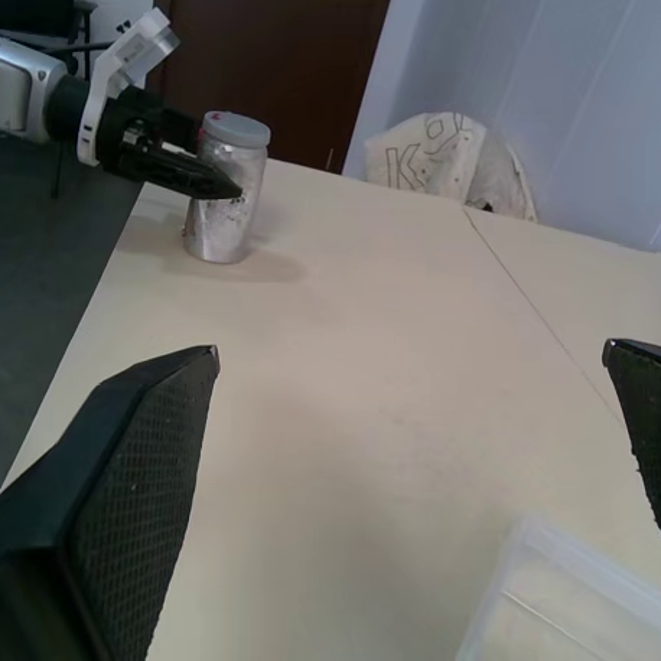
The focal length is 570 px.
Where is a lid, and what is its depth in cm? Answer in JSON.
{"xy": [230, 127], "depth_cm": 40.9}
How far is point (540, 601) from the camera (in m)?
0.270
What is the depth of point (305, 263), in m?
0.496
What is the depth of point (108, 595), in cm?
6.1
